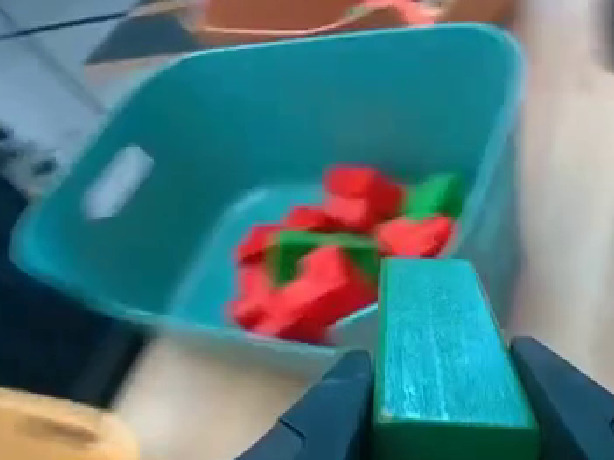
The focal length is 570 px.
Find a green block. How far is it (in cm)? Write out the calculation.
Location: (448, 376)
Endpoints: (376, 379), (521, 384)
Size in pixels = √((521 − 376)² + (384 − 379)²) = 145 px
Physical size ≈ 2.3 cm
Depth = focal length × physical size / size in pixels = 570 × 2.3 / 145 = 9.0 cm
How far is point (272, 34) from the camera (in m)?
0.371
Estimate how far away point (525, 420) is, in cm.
8.0
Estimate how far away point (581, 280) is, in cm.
32.2
